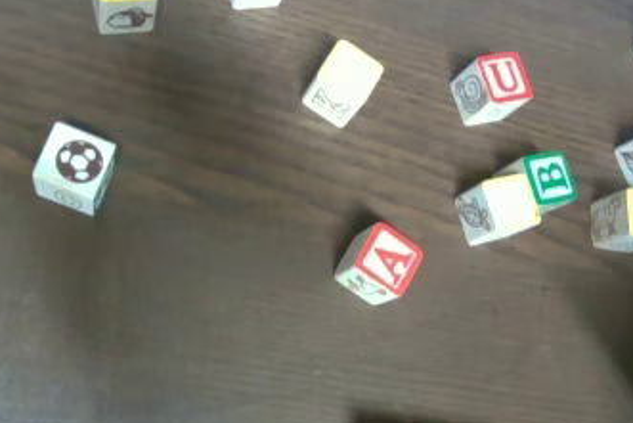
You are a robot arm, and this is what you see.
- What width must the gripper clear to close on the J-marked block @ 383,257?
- roughly 3.6 centimetres
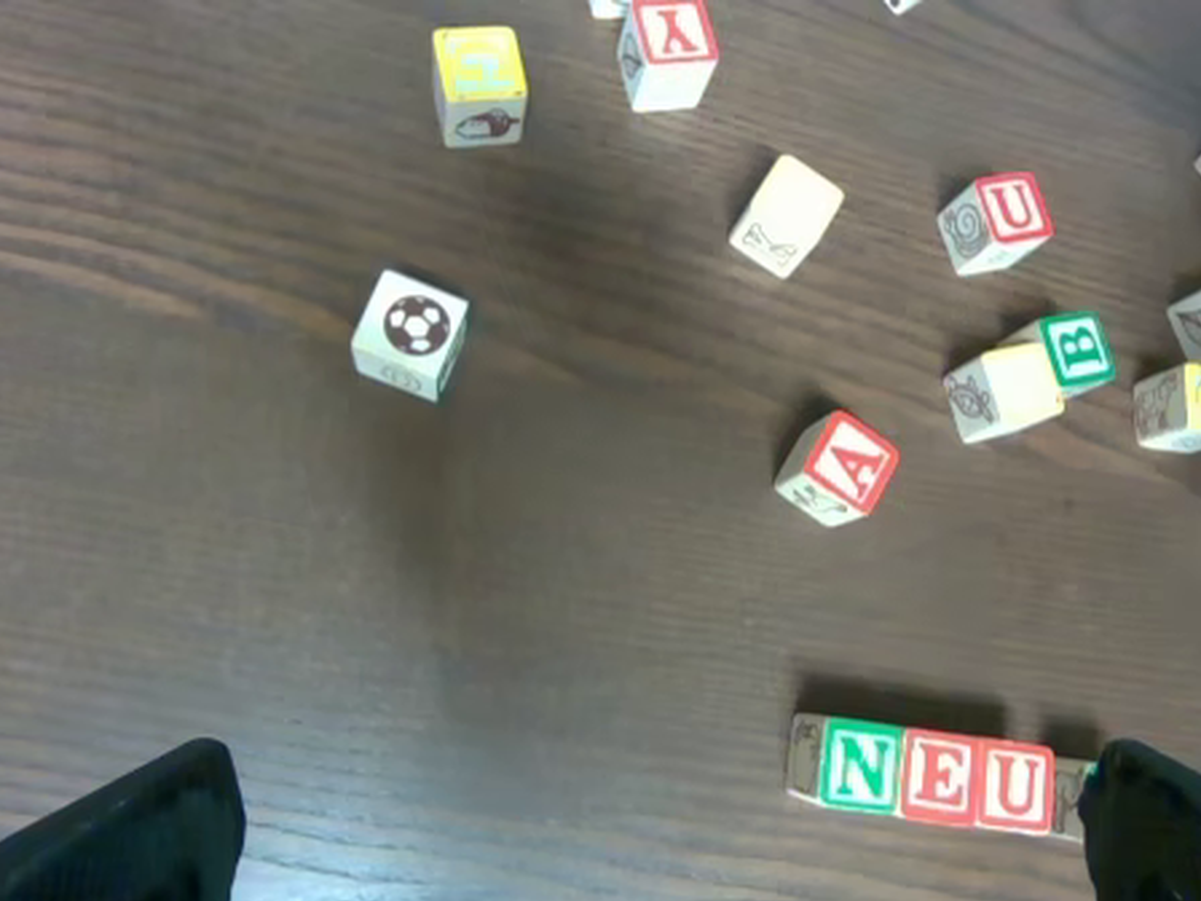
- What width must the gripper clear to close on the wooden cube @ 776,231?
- roughly 2.9 centimetres
